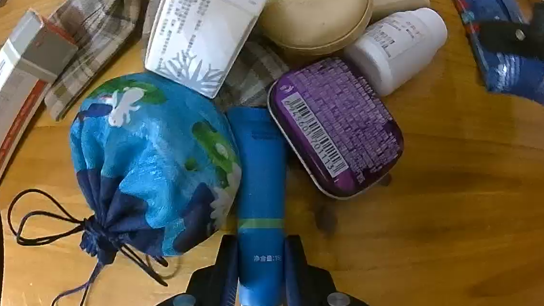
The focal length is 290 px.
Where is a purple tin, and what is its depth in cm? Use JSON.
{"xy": [335, 127], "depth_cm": 11.0}
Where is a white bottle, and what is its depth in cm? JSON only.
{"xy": [398, 51], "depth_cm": 11.4}
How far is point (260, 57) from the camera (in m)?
0.13
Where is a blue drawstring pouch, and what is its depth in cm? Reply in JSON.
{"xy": [158, 166], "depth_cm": 9.2}
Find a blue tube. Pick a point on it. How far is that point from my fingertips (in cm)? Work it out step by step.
Where the fingertips would meet: pixel (256, 245), depth ~ 13.1 cm
Blue tube: pixel (261, 204), depth ~ 11.5 cm
Forward = object depth - fingertip depth = 11.5 - 13.1 = -1.6 cm
Right of the fingertips ~ 0.2 cm
Down from the fingertips ~ -2.1 cm
Straight-line distance = sqrt(forward**2 + right**2 + down**2) = sqrt((-1.6)**2 + 0.2**2 + (-2.1)**2) = 2.6 cm
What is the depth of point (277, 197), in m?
0.12
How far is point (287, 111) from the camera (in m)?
0.11
